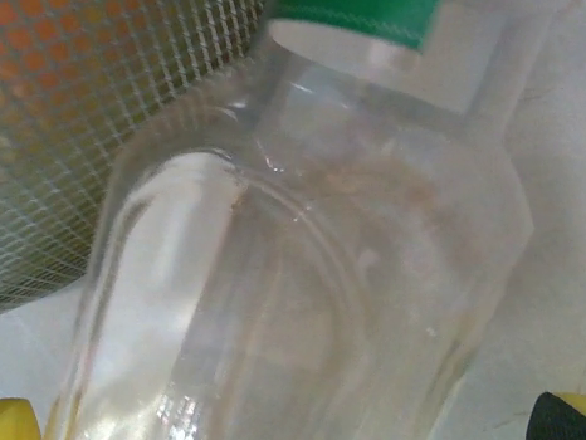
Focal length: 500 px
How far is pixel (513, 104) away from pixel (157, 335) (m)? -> It comes to 0.091m.
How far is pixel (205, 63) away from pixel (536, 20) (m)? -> It comes to 0.065m.
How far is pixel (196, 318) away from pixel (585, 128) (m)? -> It comes to 0.093m.
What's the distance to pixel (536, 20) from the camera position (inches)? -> 3.9in.
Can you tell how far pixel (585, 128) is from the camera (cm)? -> The depth is 9.6cm.
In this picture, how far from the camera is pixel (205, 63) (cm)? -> Roughly 8.7cm from the viewpoint.
